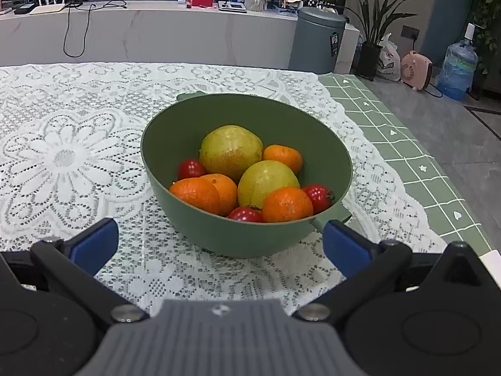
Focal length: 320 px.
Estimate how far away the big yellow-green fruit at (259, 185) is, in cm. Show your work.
Actual size ≈ 5.5 cm
Endpoints: (238, 197), (289, 168)
Apparent size = √((289 − 238)² + (197 − 168)²) = 59 px
Distance = focal length × actual size ÷ apparent size = 320 × 5.5 ÷ 59 = 29.8 cm
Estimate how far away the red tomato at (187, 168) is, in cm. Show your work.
Actual size ≈ 2.8 cm
Endpoints: (178, 170), (203, 166)
Apparent size = √((203 − 178)² + (170 − 166)²) = 25 px
Distance = focal length × actual size ÷ apparent size = 320 × 2.8 ÷ 25 = 35.8 cm
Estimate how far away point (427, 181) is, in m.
0.395
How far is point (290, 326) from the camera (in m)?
0.051
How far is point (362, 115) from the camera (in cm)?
53.8
